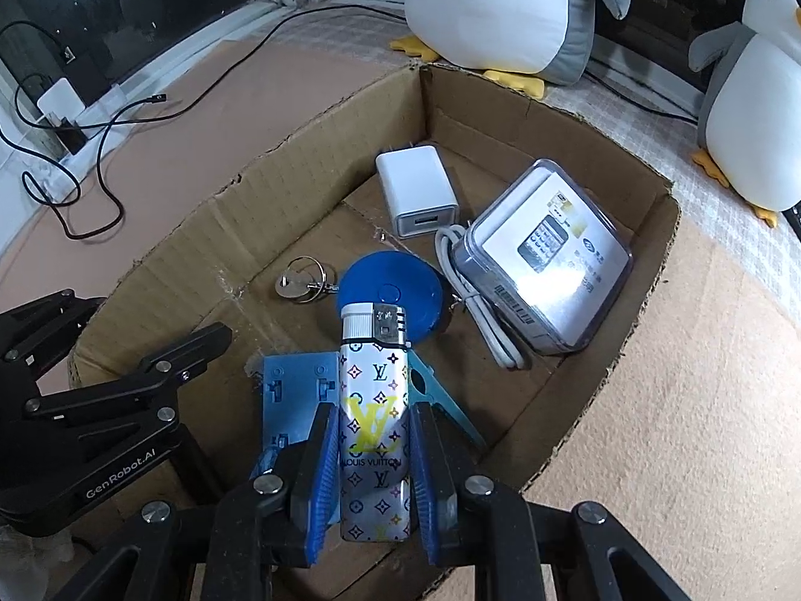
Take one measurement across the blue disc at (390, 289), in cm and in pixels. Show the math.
Actual size ≈ 4.9 cm
Edges: (346, 272), (441, 310)
Size in the image = sqrt((441 - 346)^2 + (310 - 272)^2) = 102 px
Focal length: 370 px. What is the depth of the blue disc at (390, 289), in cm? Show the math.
Distance = focal length * actual size / size in the image = 370 * 4.9 / 102 = 17.8 cm
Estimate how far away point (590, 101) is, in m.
0.25
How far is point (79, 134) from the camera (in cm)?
28.1
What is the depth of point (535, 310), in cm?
13.7
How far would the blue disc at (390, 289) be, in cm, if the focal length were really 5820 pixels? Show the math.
Distance = focal length * actual size / size in the image = 5820 * 4.9 / 102 = 279.6 cm
